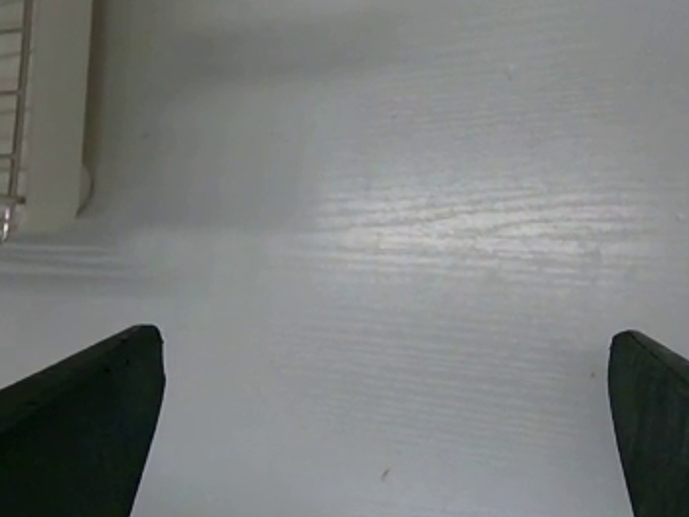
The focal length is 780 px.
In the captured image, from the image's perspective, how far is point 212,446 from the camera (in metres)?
0.376

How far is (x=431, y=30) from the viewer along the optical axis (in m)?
0.327

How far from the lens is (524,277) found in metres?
0.303

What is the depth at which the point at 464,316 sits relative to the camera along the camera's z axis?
31.5 centimetres

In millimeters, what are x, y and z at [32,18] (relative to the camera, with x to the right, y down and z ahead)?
(-146, -113, 374)

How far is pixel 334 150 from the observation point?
0.349 meters

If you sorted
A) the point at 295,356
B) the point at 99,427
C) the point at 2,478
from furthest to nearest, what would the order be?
the point at 295,356
the point at 99,427
the point at 2,478

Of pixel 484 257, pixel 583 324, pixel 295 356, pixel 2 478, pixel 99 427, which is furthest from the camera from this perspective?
pixel 295 356

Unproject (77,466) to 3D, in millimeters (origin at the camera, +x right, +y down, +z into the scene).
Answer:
(-39, 30, 117)

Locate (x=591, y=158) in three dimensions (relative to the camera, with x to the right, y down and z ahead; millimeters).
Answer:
(95, -39, 291)

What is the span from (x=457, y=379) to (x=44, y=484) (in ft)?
0.746

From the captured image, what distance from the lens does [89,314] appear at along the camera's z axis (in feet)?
1.374

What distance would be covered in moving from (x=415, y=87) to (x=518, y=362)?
0.123 meters

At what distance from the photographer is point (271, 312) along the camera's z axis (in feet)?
1.189

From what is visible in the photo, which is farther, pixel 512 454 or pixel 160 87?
pixel 160 87

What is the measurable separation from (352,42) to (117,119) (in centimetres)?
14.1

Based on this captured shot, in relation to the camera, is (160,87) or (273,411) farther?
(160,87)

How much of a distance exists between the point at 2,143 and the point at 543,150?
0.248 m

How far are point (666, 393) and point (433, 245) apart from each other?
0.214 m

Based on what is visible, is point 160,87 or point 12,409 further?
point 160,87

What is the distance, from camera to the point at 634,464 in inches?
5.02

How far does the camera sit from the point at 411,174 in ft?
1.080

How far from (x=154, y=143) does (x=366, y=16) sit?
0.130 meters
